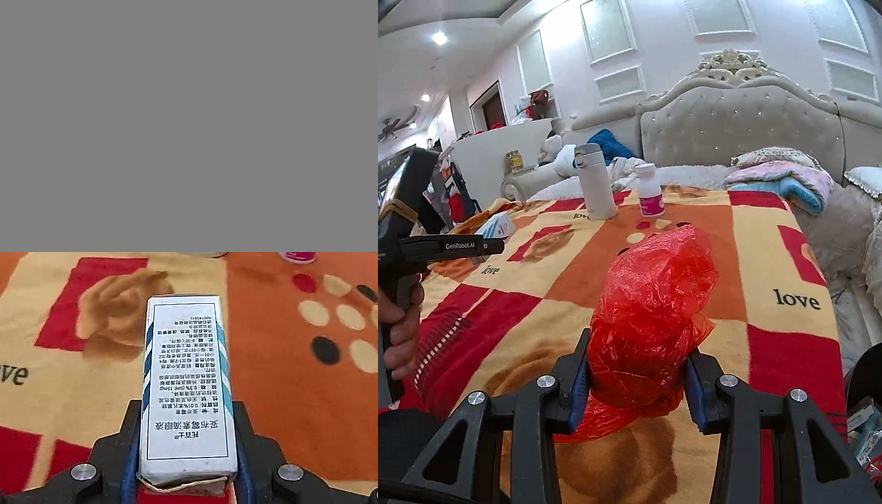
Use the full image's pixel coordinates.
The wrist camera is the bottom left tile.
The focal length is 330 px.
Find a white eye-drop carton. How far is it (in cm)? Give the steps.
Position in the image: (188, 379)
Opposite edges: (143, 393), (229, 388)
Size in pixels = √((229 - 143)² + (393 - 388)²) = 86 px
Actual size ≈ 2.8 cm
Depth = focal length · actual size / size in pixels = 330 · 2.8 / 86 = 10.7 cm
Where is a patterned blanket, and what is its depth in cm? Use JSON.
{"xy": [297, 412], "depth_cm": 23.1}
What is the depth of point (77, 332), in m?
0.29
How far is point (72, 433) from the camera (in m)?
0.22
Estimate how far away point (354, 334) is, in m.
0.29
